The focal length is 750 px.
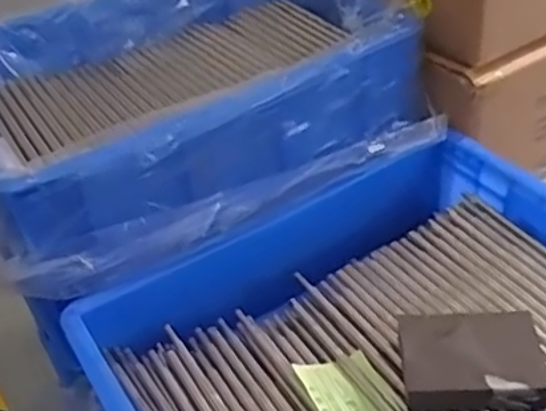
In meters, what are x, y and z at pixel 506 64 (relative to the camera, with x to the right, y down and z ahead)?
(0.219, -0.132, 0.706)

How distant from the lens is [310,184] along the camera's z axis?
65.9cm

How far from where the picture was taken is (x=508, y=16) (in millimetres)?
673

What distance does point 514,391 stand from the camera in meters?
0.51

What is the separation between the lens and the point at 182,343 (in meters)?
0.61

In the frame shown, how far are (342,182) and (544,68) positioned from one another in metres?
0.24

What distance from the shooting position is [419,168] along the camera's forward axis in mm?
702

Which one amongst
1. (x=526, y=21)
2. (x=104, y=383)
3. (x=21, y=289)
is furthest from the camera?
(x=526, y=21)

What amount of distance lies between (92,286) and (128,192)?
8.2 centimetres

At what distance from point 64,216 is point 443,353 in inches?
11.70

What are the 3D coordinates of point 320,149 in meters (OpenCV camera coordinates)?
(0.042, -0.050, 0.669)

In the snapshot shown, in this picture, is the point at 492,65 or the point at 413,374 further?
the point at 492,65

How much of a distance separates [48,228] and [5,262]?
0.137 ft

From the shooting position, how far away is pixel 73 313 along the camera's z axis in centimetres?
58.3

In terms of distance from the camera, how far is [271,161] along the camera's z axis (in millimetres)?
629

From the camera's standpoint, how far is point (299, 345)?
0.60m

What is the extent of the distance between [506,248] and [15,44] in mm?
499

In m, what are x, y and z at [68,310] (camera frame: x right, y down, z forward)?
(-0.158, 0.081, 0.582)

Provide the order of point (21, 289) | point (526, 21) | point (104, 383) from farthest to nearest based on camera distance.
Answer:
point (526, 21) → point (21, 289) → point (104, 383)

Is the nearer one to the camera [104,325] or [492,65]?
[104,325]

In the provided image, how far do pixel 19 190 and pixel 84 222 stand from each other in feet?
0.19

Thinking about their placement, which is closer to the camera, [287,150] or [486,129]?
[287,150]

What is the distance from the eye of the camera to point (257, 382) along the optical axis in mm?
559
